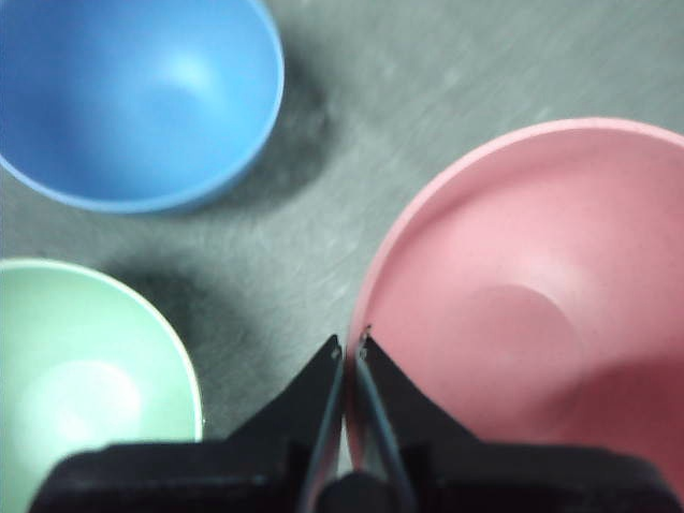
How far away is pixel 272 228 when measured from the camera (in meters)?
0.304

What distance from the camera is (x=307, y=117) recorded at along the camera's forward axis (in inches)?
12.73

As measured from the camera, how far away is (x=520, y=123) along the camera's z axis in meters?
0.341

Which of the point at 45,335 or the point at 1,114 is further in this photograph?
the point at 45,335

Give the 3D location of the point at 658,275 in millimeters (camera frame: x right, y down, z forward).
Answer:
(109, 6, 166)

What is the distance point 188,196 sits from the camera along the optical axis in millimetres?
225

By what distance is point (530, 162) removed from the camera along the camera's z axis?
0.148 metres

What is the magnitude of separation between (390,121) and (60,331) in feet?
0.768

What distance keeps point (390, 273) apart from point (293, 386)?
6.5 cm

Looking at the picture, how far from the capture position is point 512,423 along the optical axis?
180mm

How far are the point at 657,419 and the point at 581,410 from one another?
2.6 centimetres

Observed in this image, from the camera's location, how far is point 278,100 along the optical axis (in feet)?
0.799

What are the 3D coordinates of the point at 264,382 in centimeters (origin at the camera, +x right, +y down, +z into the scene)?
(-4.5, 7.4, 28.4)

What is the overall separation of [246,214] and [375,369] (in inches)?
8.44

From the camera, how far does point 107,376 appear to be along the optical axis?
27.0 centimetres

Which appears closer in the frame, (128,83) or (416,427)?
(416,427)

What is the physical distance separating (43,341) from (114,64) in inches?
6.51

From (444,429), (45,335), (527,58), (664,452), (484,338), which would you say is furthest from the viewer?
(527,58)

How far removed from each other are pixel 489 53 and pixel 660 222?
0.237m

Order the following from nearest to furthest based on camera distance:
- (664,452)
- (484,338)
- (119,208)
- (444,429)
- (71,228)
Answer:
(444,429) < (664,452) < (484,338) < (119,208) < (71,228)

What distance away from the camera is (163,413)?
0.255 metres

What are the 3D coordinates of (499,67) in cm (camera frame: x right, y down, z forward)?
(11.4, -13.7, 34.9)

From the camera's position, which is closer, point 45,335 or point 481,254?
point 481,254
